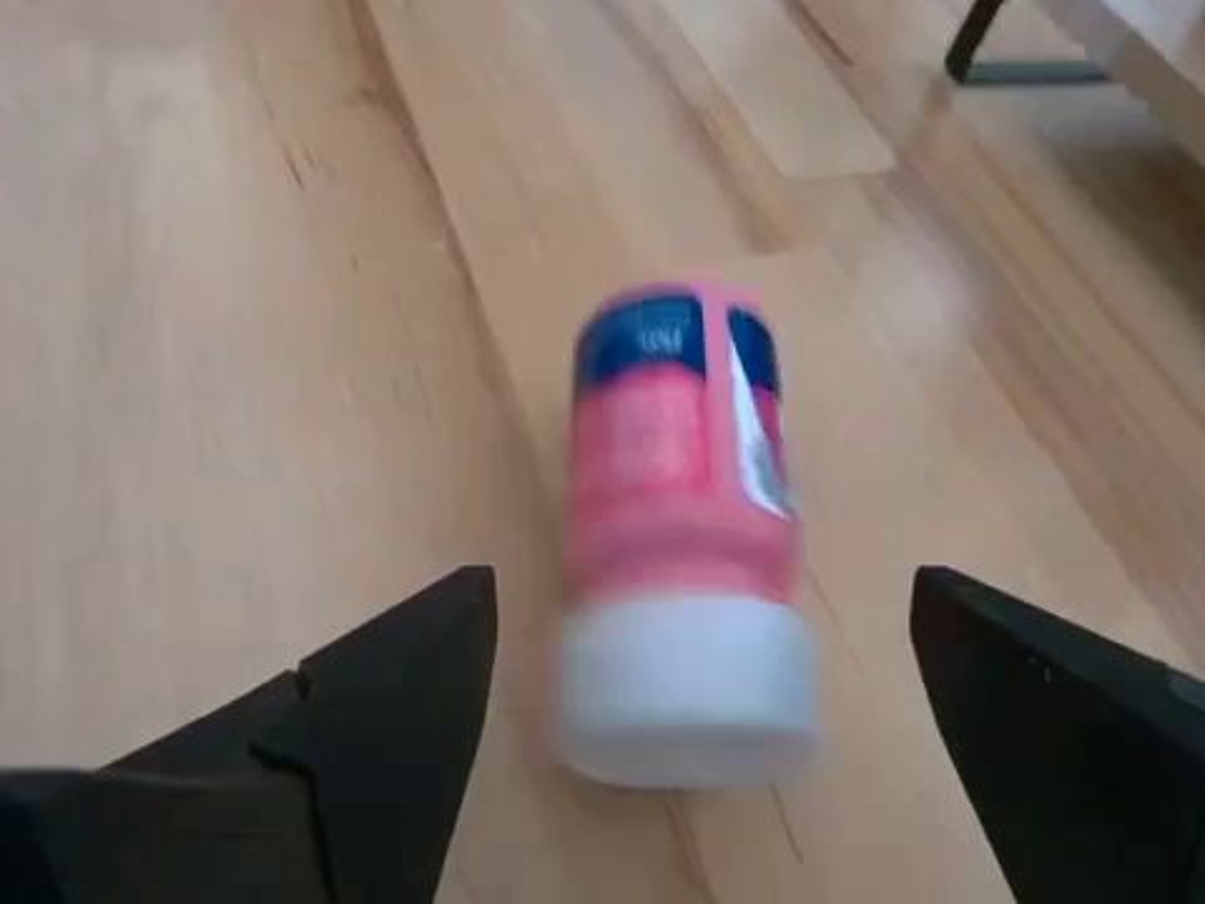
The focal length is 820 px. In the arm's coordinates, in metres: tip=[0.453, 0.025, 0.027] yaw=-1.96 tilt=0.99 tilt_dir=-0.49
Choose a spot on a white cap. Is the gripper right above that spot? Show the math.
White cap: pixel (684, 709)
Where the gripper would land: (716, 595)
Offset right in the image ≈ -0.005 m
Offset up in the image ≈ -0.015 m
Image right, in the arm's axes = (cos(yaw), sin(yaw)) = (cos(-1.96), sin(-1.96)) = (-0.379, -0.925)
Image up, in the arm's axes = (-sin(yaw), cos(yaw)) = (0.925, -0.379)
Move = offset right × image right + offset up × image up = -0.005 × (-0.379, -0.925) + (-0.015) × (0.925, -0.379) = (-0.012, 0.010) m
Goal = tip + move = (0.453, 0.025) + (-0.012, 0.010) = (0.441, 0.035) m
Length of the move = √((-0.012)² + 0.010²) = 0.016 m
Lined up (within 0.02 m)? 0.016 < 0.02, so yes
